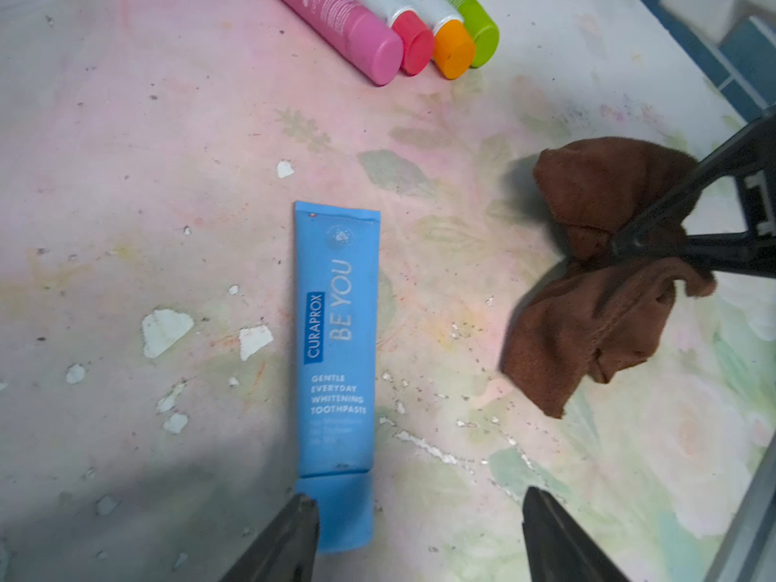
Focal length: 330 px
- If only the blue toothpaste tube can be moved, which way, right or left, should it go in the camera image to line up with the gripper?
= right
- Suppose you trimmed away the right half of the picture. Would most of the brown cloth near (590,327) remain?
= no
